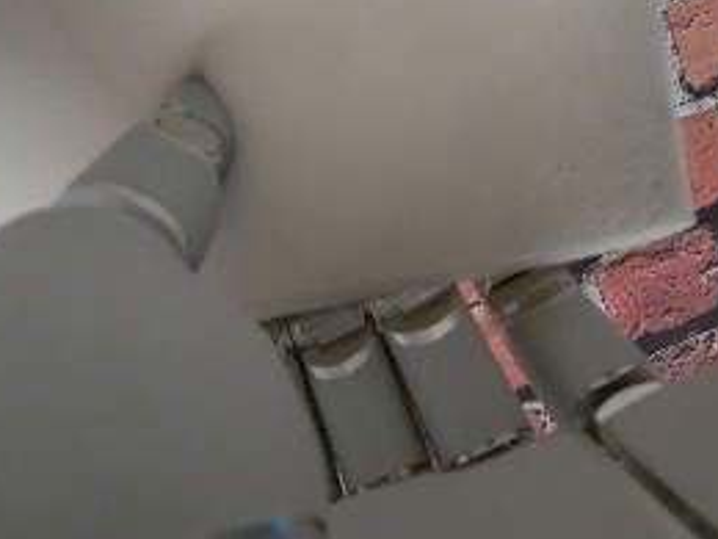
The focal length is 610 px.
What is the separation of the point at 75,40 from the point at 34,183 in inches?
1.25

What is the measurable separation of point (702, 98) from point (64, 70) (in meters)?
0.428

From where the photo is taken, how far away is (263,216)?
5.31 inches

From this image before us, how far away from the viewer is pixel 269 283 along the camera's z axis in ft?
0.448

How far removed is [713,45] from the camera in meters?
0.440

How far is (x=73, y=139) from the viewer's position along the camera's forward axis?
13.9 centimetres

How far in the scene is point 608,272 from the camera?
43.5 centimetres

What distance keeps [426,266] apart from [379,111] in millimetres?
32

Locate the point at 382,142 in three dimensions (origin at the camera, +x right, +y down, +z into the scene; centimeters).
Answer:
(0.4, -2.4, 13.2)

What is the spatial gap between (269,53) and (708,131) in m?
0.401

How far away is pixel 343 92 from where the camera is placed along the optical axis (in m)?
0.131

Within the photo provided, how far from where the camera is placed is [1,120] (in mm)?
137

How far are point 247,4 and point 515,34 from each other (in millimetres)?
55

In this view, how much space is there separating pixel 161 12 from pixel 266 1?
2.3cm

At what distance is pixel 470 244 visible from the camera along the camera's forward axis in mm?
136

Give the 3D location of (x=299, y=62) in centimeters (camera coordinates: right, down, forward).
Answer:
(-1.3, -3.9, 13.1)

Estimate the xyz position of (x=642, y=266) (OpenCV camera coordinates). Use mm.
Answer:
(189, 0, 438)

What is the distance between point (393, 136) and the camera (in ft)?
0.434
